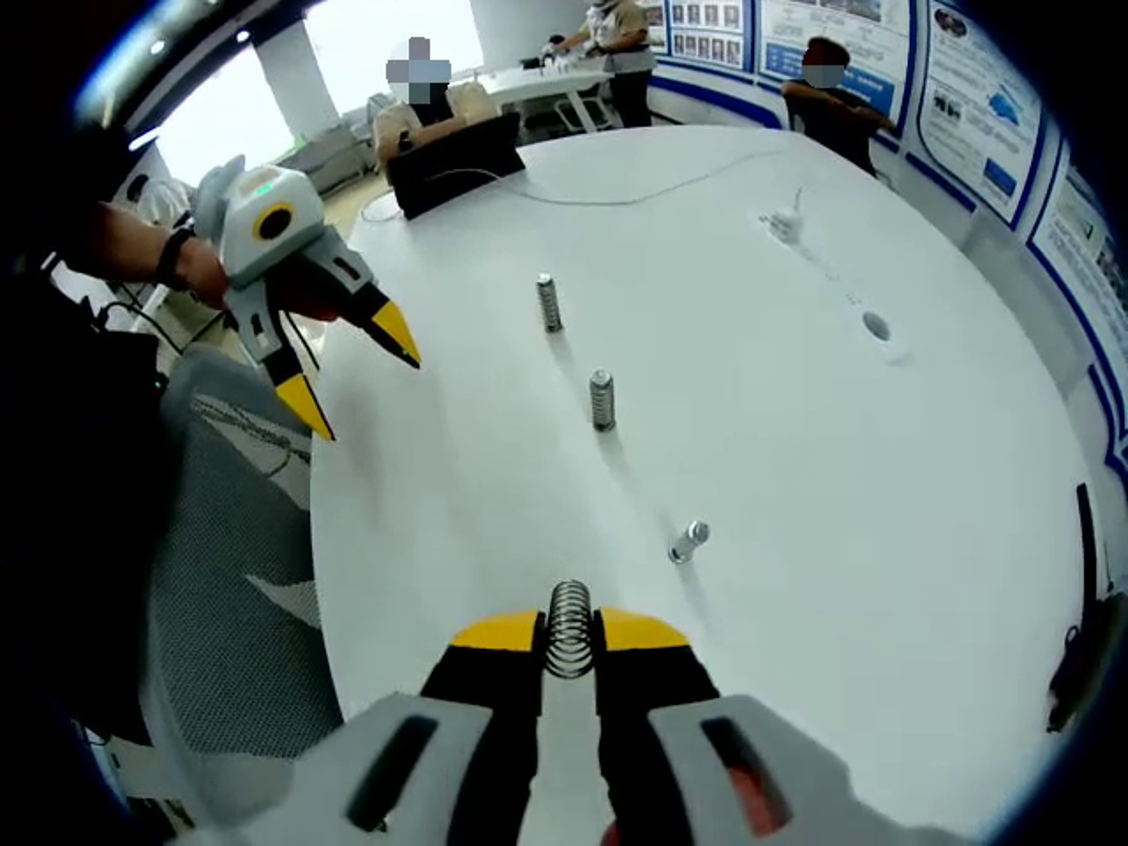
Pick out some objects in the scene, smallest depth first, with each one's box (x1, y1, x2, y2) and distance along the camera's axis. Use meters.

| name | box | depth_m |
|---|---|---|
| silver metal bolt | [670, 520, 710, 564] | 0.172 |
| silver metal bolt | [590, 370, 617, 432] | 0.221 |
| silver metal bolt | [538, 273, 564, 333] | 0.278 |
| white power strip | [756, 213, 909, 363] | 0.296 |
| black laptop | [388, 113, 525, 220] | 0.454 |

